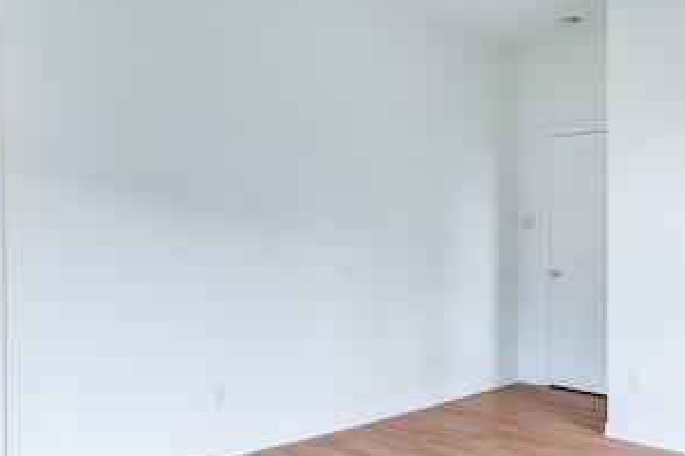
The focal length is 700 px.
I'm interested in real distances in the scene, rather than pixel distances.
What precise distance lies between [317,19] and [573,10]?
5.74 ft

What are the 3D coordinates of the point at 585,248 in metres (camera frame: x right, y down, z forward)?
(1.84, 0.16, 5.18)

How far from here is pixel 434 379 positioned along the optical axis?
4925 millimetres

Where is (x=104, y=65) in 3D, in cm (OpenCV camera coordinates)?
(-112, -77, 332)

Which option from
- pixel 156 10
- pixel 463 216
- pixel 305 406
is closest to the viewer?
pixel 156 10

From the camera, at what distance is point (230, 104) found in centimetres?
378

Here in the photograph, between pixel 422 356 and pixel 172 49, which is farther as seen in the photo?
pixel 422 356

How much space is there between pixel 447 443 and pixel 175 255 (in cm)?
189

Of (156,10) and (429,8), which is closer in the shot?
(156,10)

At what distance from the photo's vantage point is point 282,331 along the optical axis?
404 centimetres

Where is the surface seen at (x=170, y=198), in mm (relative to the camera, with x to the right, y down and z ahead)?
(-863, -151, 3557)

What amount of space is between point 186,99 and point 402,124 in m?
1.63

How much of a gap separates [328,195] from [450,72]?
149cm

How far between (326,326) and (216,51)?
173 cm

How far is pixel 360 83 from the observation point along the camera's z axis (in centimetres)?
445

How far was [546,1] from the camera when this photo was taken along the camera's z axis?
441 cm

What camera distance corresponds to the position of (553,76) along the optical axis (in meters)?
5.31

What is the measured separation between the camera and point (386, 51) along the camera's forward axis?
15.1 ft

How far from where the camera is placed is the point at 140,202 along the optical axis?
3.45m

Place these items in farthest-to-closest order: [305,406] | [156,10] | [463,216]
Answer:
1. [463,216]
2. [305,406]
3. [156,10]

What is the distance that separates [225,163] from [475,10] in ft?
6.82

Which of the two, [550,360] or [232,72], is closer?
[232,72]

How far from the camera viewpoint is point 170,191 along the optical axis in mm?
3556
